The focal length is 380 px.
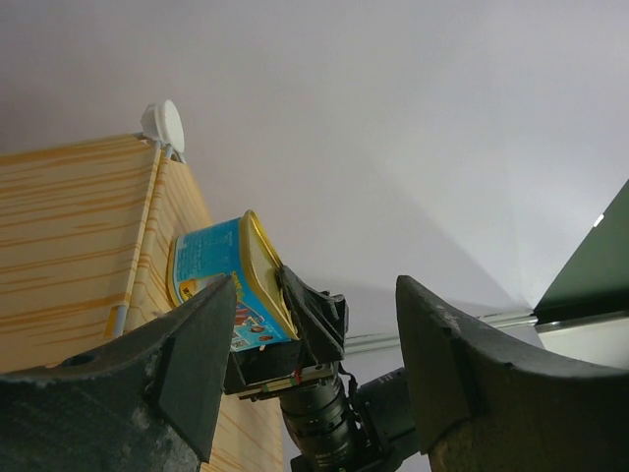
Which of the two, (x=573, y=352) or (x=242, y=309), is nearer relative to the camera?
(x=242, y=309)

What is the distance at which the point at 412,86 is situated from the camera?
42.7 centimetres

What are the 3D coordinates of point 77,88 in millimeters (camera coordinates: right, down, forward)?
(-237, -143, 369)

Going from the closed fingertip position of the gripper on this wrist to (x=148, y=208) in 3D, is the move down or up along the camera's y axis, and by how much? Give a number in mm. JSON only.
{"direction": "up", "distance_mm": 34}

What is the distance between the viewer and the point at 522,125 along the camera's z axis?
1.630ft

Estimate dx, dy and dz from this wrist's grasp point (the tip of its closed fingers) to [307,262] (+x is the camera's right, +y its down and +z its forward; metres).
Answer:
(-0.020, 0.025, 0.488)

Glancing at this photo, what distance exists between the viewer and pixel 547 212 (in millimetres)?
656

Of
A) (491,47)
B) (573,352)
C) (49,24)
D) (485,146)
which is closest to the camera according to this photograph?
(49,24)

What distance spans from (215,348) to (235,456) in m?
0.23

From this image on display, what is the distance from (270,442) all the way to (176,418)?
40.9 cm

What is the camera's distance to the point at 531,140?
20.45 inches

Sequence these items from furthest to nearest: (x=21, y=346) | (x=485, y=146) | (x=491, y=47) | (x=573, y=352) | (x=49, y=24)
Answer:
1. (x=573, y=352)
2. (x=485, y=146)
3. (x=491, y=47)
4. (x=49, y=24)
5. (x=21, y=346)

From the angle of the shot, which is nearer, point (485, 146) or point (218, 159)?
point (218, 159)

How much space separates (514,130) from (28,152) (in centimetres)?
52.0

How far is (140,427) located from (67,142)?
433 mm

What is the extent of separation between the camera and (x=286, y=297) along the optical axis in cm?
26.0

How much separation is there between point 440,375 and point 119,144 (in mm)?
242

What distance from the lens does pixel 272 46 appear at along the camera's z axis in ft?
1.23

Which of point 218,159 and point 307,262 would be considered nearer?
point 218,159

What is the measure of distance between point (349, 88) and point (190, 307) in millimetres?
362

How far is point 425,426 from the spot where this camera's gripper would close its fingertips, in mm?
62

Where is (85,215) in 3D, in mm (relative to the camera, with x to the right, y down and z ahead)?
(-128, -11, 207)

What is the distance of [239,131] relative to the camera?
0.43 m

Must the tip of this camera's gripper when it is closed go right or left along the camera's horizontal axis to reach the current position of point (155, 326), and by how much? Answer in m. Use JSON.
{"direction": "left", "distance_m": 0.039}

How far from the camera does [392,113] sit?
449 mm

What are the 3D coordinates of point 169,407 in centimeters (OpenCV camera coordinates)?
(-3.2, 3.7, 8.2)

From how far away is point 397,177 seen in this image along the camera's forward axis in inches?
20.77
